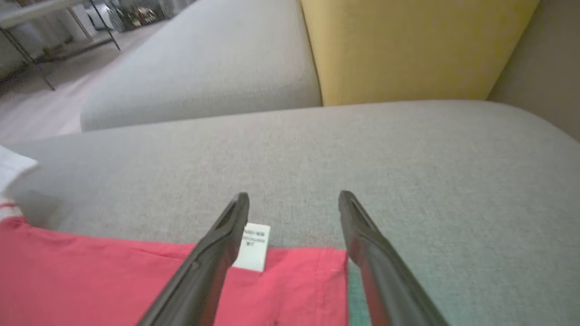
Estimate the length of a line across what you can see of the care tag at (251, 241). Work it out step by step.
Real size ≈ 3.4 cm
Edge pixels: (247, 270), (255, 223)
Size in the image = sqrt((255 - 247)^2 + (270 - 223)^2) = 48 px
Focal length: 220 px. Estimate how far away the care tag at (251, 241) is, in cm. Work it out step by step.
Depth = focal length * real size / size in the image = 220 * 3.4 / 48 = 15.6 cm
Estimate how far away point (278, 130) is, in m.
0.28
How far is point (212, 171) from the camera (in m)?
0.23
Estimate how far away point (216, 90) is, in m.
0.45
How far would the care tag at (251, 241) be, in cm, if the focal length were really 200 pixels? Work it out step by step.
Depth = focal length * real size / size in the image = 200 * 3.4 / 48 = 14.2 cm
